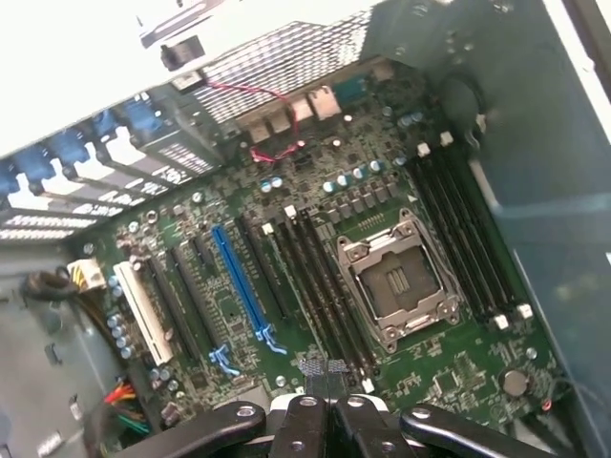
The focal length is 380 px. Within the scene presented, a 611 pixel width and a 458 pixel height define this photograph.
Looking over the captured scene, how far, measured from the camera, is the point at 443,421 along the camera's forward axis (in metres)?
0.10

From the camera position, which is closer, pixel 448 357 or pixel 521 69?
pixel 521 69

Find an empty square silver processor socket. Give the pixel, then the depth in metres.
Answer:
(396,286), 0.307 metres

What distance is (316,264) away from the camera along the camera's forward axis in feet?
1.00

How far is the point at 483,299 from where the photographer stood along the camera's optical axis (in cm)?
30.3

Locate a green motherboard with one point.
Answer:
(449, 377)

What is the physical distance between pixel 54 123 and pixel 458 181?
277mm

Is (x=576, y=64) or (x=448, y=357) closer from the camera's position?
(x=576, y=64)

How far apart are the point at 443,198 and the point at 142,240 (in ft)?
0.82

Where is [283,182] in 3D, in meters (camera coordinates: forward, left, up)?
(0.311, 0.018, 0.042)

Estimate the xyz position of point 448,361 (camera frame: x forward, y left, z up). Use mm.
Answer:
(307, -118, -105)

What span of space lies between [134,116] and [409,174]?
0.21 meters

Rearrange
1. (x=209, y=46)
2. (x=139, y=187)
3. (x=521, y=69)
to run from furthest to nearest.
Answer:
(x=139, y=187)
(x=521, y=69)
(x=209, y=46)

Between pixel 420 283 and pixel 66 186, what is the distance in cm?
25.7

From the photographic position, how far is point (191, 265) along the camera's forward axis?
312 millimetres

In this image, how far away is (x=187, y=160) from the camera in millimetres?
257

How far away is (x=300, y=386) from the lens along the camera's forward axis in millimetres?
307

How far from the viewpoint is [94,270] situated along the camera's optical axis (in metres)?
0.30

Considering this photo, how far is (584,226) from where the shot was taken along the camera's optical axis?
8.32 inches
